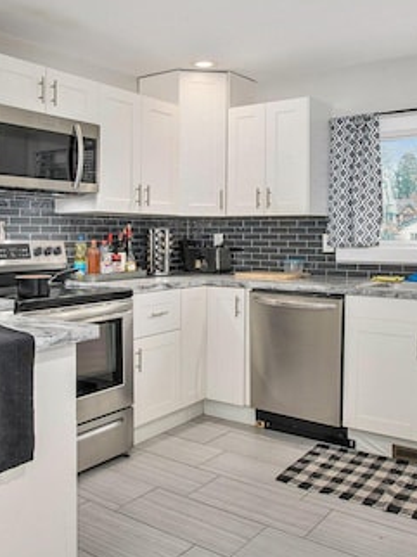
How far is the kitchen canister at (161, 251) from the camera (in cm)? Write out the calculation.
Opposite edges: (160, 227), (159, 276)
True size ~ 35.1 cm
Size in the image = sqrt((160 - 159)**2 + (276 - 227)**2) = 49 px
Focal length ~ 580 px
Distance from the camera = focal length * true size / size in the image = 580 * 35.1 / 49 = 415.5 cm
